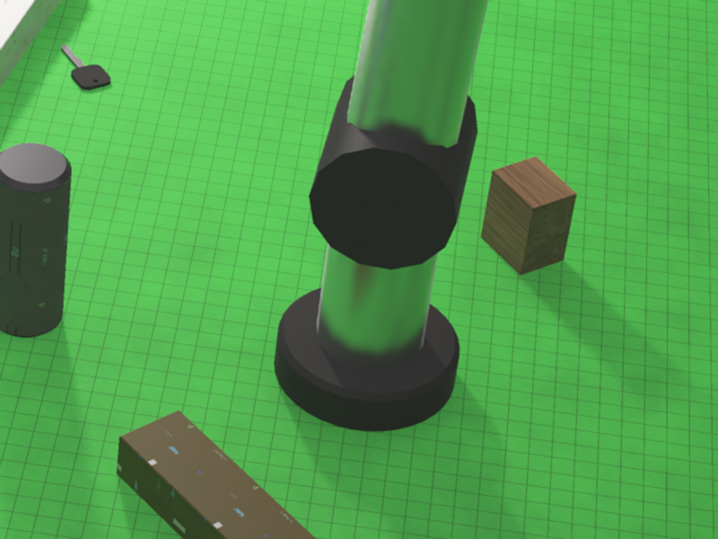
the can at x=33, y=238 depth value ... 195cm
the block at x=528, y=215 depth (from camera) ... 209cm
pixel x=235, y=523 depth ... 184cm
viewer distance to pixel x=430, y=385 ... 197cm
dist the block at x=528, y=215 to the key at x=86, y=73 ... 39cm
